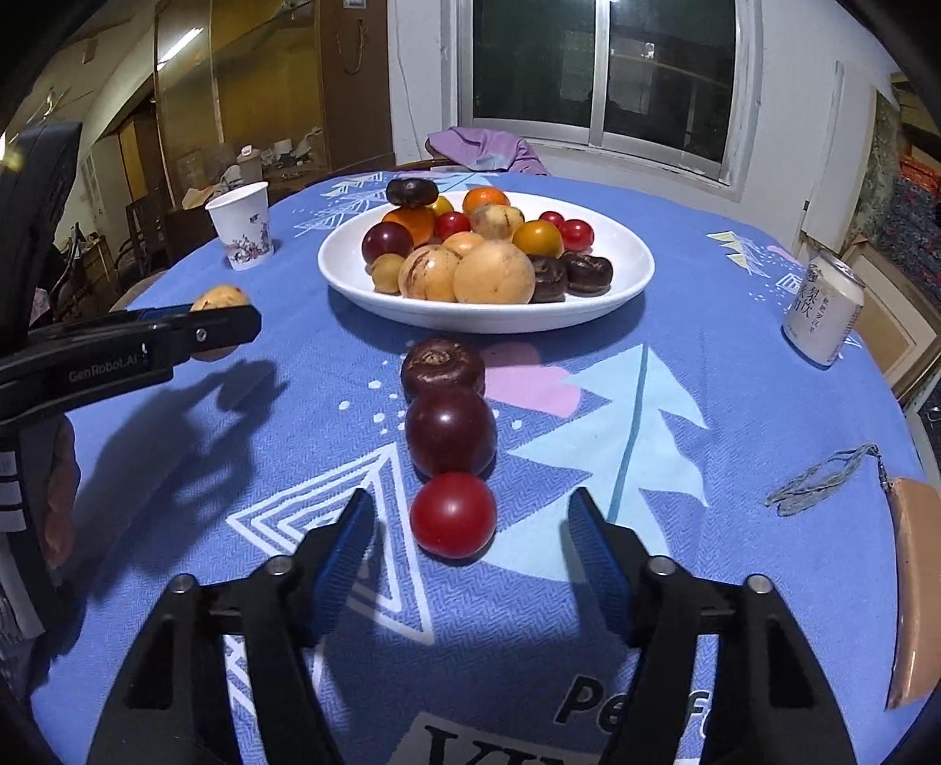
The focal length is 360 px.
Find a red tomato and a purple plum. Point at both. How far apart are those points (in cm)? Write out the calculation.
Red tomato: at (453, 515), depth: about 11.7 cm
Purple plum: at (450, 433), depth: about 13.5 cm
Offset across the image: about 2.6 cm
Depth offset = 13.5 - 11.7 = 1.8 cm
Straight-line distance = sqrt(offset across the image^2 + depth offset^2) = sqrt(2.6^2 + 1.8^2) = 3.2 cm
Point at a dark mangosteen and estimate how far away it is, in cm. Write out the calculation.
Pixel: (443, 365)
Opposite edges: (401, 369), (484, 365)
Span in pixels = sqrt((484 - 401)^2 + (369 - 365)^2) = 83 px
Real span: about 4.1 cm
Distance = focal length * real span / span in pixels = 360 * 4.1 / 83 = 17.8 cm
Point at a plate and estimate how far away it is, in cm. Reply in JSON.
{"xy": [638, 259], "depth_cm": 24.5}
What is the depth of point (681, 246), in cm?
34.5
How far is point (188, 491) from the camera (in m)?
0.142
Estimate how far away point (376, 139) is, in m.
1.111
